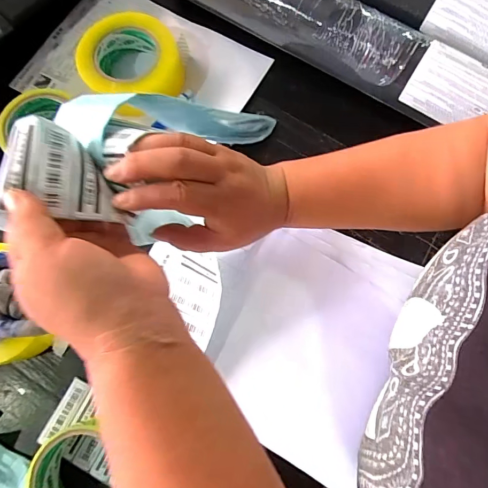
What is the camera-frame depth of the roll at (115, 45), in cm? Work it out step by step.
Edge pixels: (74, 57), (183, 58)
Actual span across the line of sight ≈ 14.1 cm
Apparent span = sqrt((183 - 74)^2 + (58 - 57)^2) = 109 px
Focal length ≈ 390 px
Distance from the camera = focal length * actual span / apparent span = 390 * 14.1 / 109 = 50.4 cm
